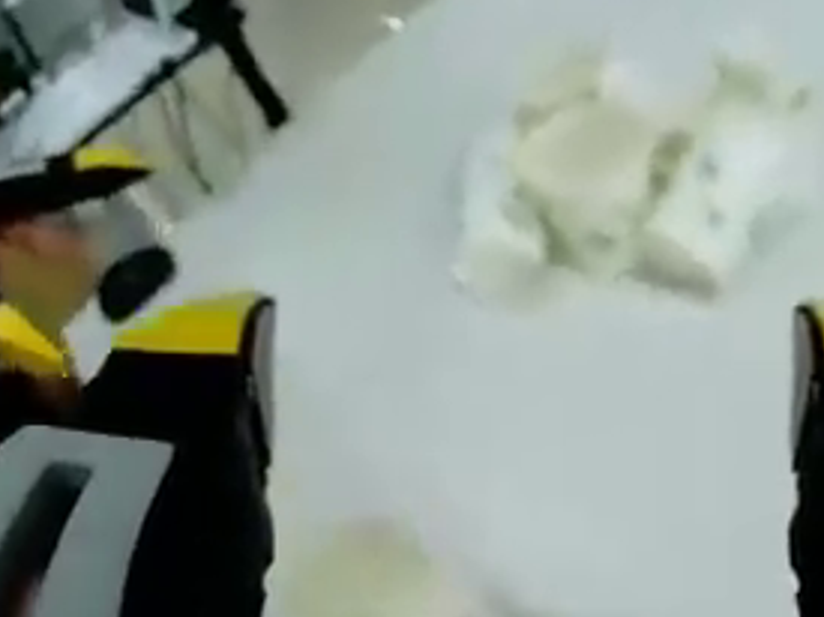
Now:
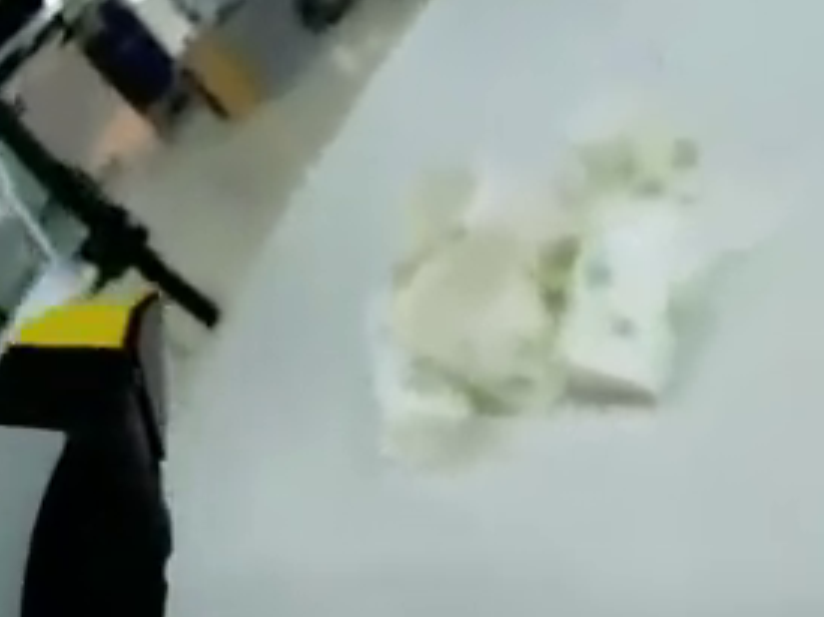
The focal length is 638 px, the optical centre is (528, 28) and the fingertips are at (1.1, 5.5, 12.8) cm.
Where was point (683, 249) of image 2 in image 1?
[777, 175]
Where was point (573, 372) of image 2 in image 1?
[659, 246]
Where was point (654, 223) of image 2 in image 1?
[762, 144]
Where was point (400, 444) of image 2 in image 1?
[474, 269]
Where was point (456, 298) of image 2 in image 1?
[579, 150]
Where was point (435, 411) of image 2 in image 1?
[520, 246]
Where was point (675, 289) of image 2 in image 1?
[763, 205]
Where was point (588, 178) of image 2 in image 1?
[720, 87]
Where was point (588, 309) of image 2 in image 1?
[692, 196]
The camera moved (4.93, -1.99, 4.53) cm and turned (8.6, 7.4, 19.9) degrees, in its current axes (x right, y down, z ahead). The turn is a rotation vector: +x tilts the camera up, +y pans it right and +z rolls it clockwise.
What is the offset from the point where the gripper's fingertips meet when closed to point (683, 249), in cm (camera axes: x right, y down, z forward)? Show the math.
Same point in image 1: (777, 175)
Lens distortion: too large to triangulate
Estimated depth ≈ 27.3 cm
Right of the camera ≈ 7.1 cm
Down from the camera ≈ 10.1 cm
From the fingertips = (right, down, depth) - fingertips = (7.1, 10.1, 27.3) - (1.1, 5.5, 12.8) = (6.0, 4.6, 14.5) cm
Between the fingers? no
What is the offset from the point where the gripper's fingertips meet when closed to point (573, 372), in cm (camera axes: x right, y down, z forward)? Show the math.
Same point in image 1: (659, 246)
Lens distortion: too large to triangulate
Estimated depth ≈ 25.2 cm
Right of the camera ≈ 2.0 cm
Down from the camera ≈ 15.2 cm
From the fingertips = (right, down, depth) - fingertips = (2.0, 15.2, 25.2) - (1.1, 5.5, 12.8) = (0.9, 9.7, 12.4) cm
Between the fingers? no
